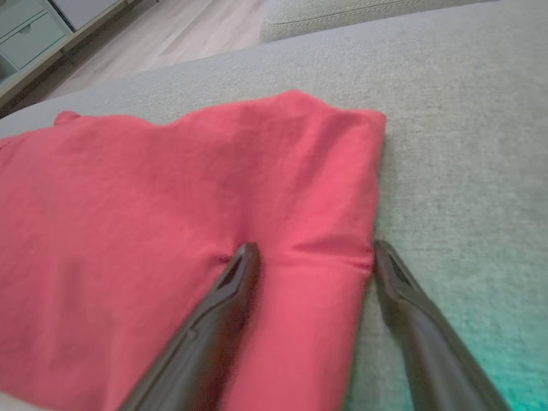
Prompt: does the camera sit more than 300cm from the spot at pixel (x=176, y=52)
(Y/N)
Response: N

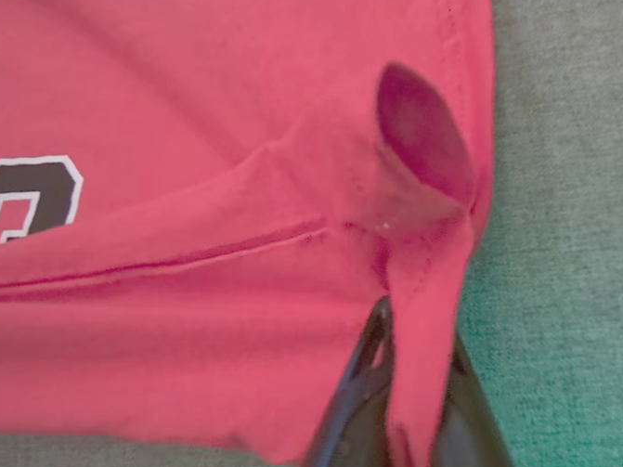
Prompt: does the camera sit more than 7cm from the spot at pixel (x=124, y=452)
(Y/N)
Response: Y

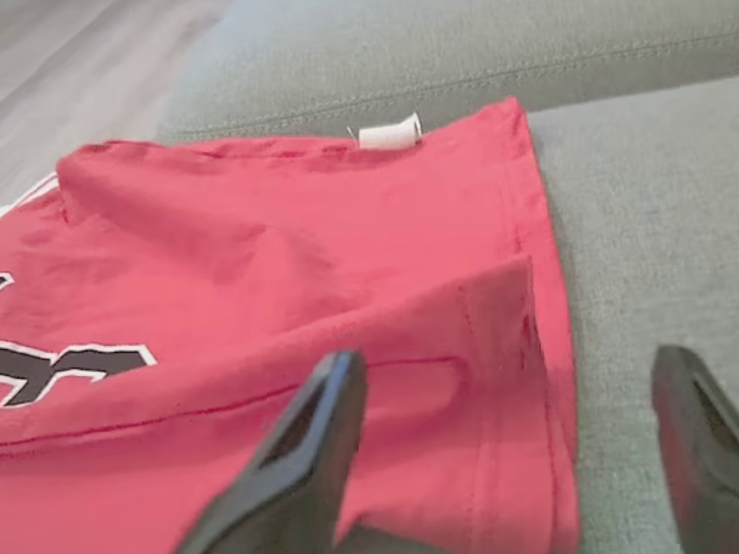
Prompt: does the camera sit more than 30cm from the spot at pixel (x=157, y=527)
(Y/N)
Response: N

